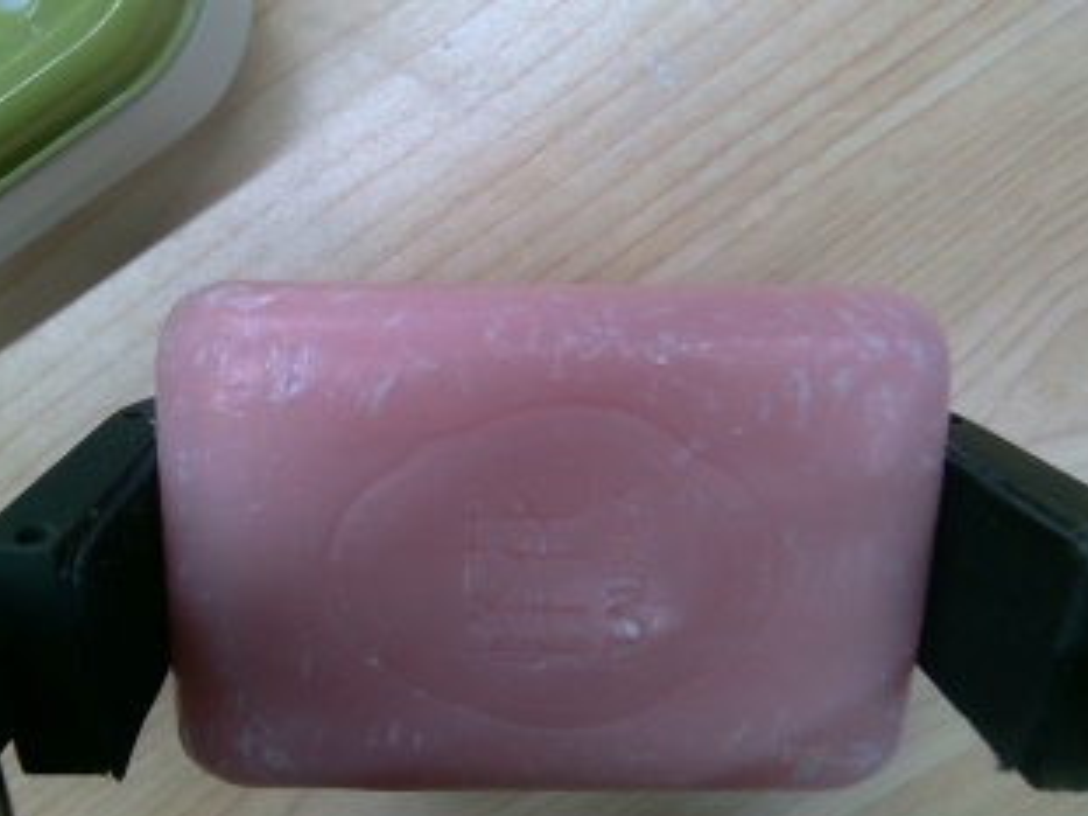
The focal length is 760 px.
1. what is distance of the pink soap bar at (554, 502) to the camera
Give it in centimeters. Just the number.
6.6
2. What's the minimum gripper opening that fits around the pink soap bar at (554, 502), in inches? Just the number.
1.9
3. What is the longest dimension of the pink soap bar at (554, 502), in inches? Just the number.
2.8
